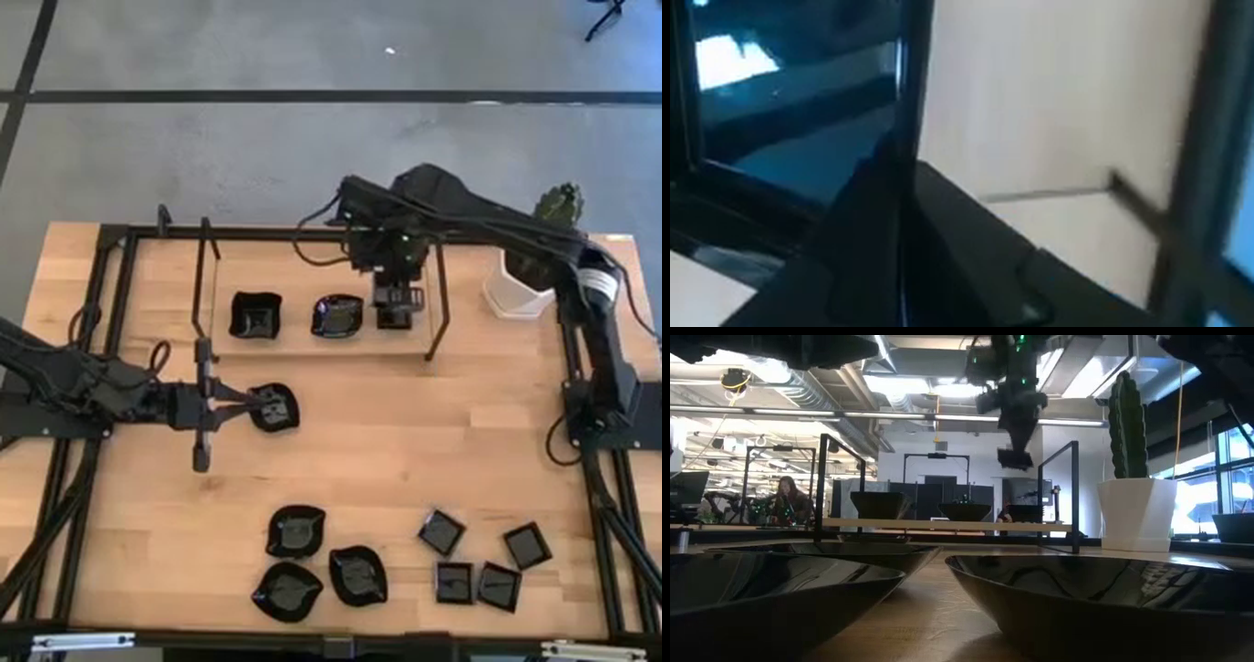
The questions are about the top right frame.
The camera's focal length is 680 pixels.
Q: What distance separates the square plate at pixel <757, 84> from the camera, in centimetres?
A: 12.6 cm.
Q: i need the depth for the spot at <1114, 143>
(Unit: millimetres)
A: The spot at <1114, 143> sits about 346 mm away.
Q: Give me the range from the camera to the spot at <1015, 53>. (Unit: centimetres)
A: Roughly 30.8 cm from the viewpoint.
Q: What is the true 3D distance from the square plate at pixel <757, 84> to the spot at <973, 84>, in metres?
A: Somewhere around 0.189 m.
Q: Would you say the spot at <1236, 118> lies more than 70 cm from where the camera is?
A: Nope
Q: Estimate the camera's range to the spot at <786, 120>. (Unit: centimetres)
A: The spot at <786, 120> sits about 12.8 cm away.
